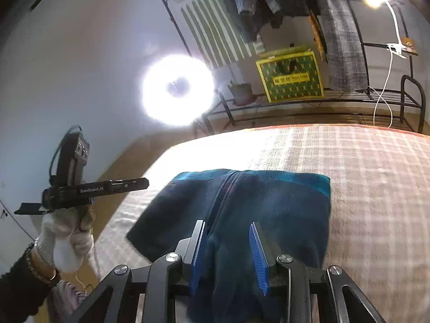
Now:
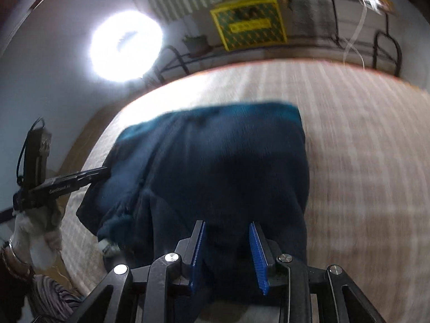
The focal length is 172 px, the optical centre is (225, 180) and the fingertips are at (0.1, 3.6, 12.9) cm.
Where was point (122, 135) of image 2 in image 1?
[178, 176]
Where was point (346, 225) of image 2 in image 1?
[354, 275]
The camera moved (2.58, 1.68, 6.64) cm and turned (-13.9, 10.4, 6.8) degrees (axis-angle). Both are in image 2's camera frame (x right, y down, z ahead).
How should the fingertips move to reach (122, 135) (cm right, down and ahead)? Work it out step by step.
In image 1: (178, 176)
Lens distortion: too large to triangulate
Estimated depth ≈ 25.3 cm
Right of the camera ≈ -17.9 cm
Down from the camera ≈ -7.7 cm
From the fingertips = (right, down, depth) - fingertips = (-17.9, -7.7, 25.3) - (0.1, 3.6, 12.9) = (-18.0, -11.3, 12.4) cm
Is that point where the fingertips would close? no
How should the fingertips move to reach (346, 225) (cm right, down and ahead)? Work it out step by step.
In image 1: (354, 275)
Lens distortion: too large to triangulate
Estimated depth ≈ 13.9 cm
Right of the camera ≈ 12.4 cm
Down from the camera ≈ 4.6 cm
From the fingertips = (right, down, depth) - fingertips = (12.4, 4.6, 13.9) - (0.1, 3.6, 12.9) = (12.3, 1.0, 1.0) cm
Is that point where the fingertips would close? no
